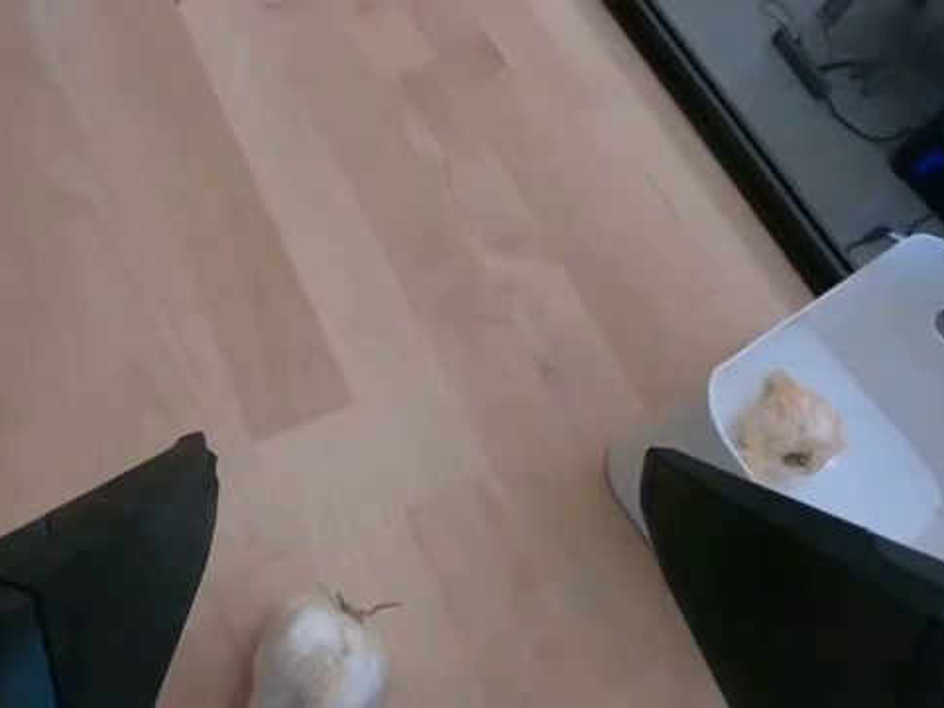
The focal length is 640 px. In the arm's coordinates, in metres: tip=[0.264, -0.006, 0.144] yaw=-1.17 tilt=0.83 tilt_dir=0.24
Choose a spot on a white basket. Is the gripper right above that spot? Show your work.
White basket: pixel (911, 482)
Spot straight below the gripper: (333, 581)
Gap right in the image ≈ 0.309 m
Gap up in the image ≈ 0.060 m
Image right, in the arm's axes = (cos(yaw), sin(yaw)) = (cos(-1.17), sin(-1.17)) = (0.390, -0.921)
Image up, in the arm's axes = (-sin(yaw), cos(yaw)) = (0.921, 0.390)
Move = gap right · image right + gap up · image up = 0.309 · (0.390, -0.921) + 0.060 · (0.921, 0.390) = (0.176, -0.261) m
New position = tip + move = (0.264, -0.006) + (0.176, -0.261) = (0.440, -0.267) m
Length of the move = √(0.176² + (-0.261)²) = 0.315 m
Lined up (within 0.02 m)? 0.315 ≥ 0.02, so no
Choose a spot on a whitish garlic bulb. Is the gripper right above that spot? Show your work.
Whitish garlic bulb: pixel (321, 669)
Spot straight below the gripper: (333, 581)
Gap right in the image ≈ -0.007 m
Gap up in the image ≈ -0.031 m
Image right, in the arm's axes = (cos(yaw), sin(yaw)) = (cos(-1.17), sin(-1.17)) = (0.390, -0.921)
Image up, in the arm's axes = (-sin(yaw), cos(yaw)) = (0.921, 0.390)
Move = gap right · image right + gap up · image up = -0.007 · (0.390, -0.921) + (-0.031) · (0.921, 0.390) = (-0.031, -0.006) m
New position = tip + move = (0.264, -0.006) + (-0.031, -0.006) = (0.233, -0.012) m
Length of the move = √((-0.031)² + (-0.006)²) = 0.032 m
Lined up (within 0.02 m)? 0.032 ≥ 0.02, so no
